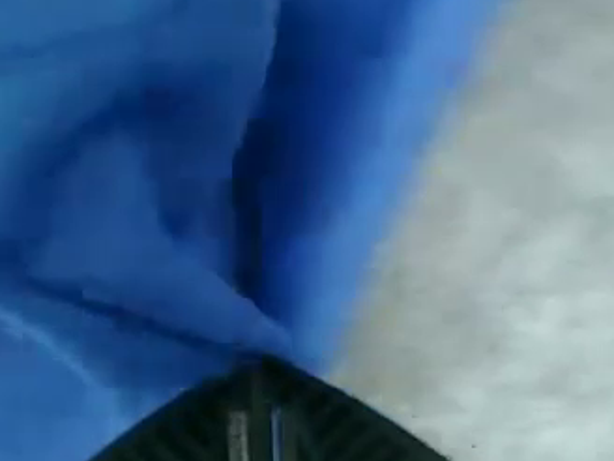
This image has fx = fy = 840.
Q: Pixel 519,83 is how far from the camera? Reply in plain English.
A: Looking through the camera, pixel 519,83 is about 0.148m away.
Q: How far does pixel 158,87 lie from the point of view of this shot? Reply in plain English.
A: The photo places pixel 158,87 at a depth of 0.134m.
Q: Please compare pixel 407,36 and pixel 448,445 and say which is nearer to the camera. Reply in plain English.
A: Checking pixel 407,36 against pixel 448,445, the one with less depth is pixel 407,36.
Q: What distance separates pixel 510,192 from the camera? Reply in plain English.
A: Seen from the camera, pixel 510,192 lies at a depth of 0.157m.
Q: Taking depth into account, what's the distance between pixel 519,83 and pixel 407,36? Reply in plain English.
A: Pixel 407,36 lies at a distance from pixel 519,83 of about 0.027m.
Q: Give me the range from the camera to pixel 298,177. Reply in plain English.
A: In camera coordinates, pixel 298,177 has a depth of 0.139m.
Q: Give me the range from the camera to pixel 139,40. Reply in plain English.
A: Pixel 139,40 appears at a camera distance of 0.128m.
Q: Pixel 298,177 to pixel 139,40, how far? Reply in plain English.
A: A straight line from pixel 298,177 to pixel 139,40 would be 0.033m long.
